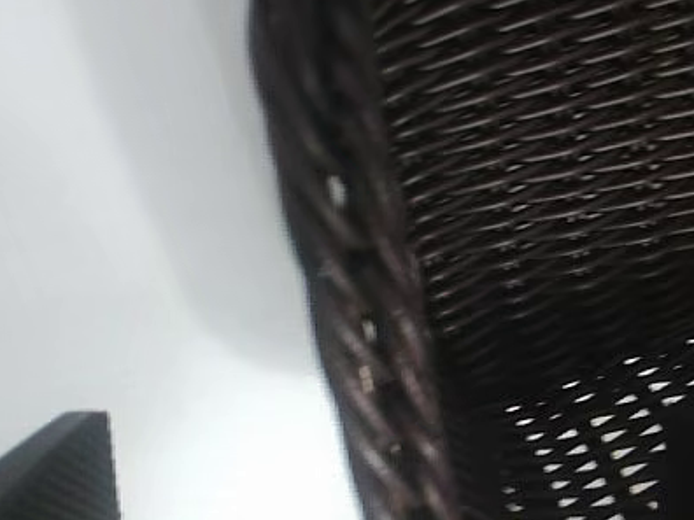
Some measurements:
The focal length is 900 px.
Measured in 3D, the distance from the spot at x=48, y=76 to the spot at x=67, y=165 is 2.1cm.
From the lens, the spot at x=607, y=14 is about 24.5cm away.
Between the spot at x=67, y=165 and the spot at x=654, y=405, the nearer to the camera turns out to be the spot at x=67, y=165.
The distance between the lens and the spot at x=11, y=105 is 21.7cm.
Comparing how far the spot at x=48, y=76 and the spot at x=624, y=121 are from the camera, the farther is the spot at x=624, y=121.
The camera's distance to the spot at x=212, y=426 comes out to 25.0cm.
